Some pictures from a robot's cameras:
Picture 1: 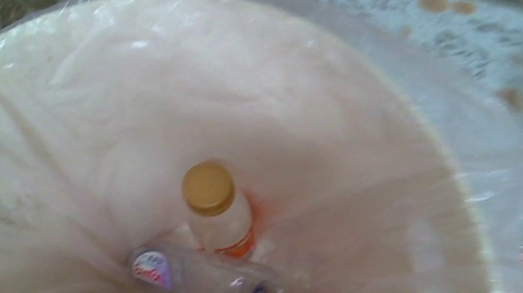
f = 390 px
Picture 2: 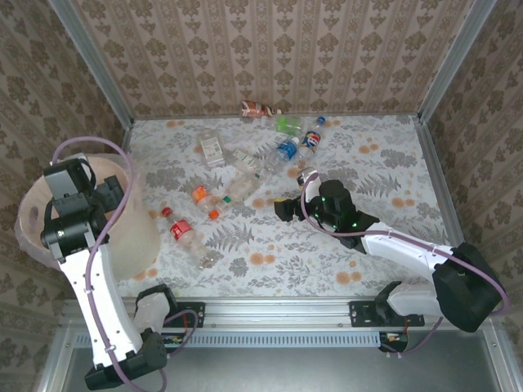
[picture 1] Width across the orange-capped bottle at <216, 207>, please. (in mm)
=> Roughly 50 mm.
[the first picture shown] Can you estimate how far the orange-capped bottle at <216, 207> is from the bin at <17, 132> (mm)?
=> About 142 mm apart.
